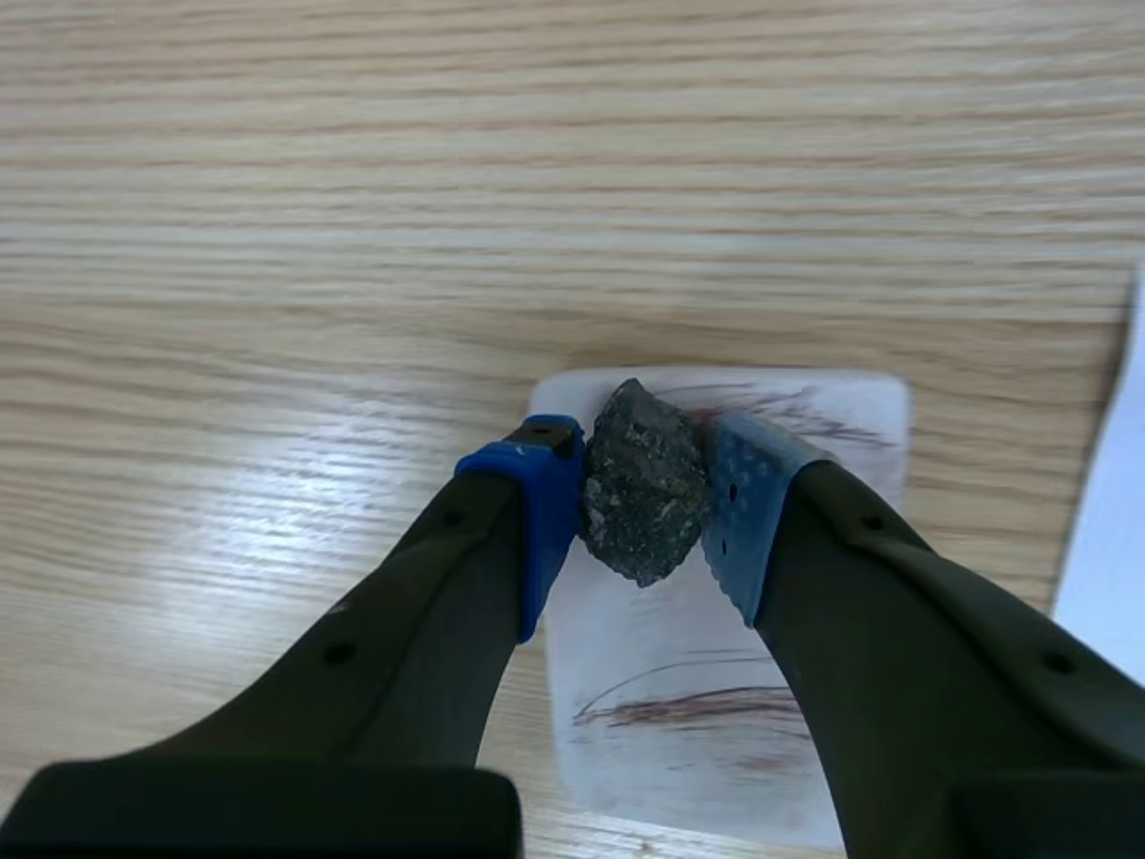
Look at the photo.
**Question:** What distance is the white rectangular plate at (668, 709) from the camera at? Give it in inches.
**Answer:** 5.6

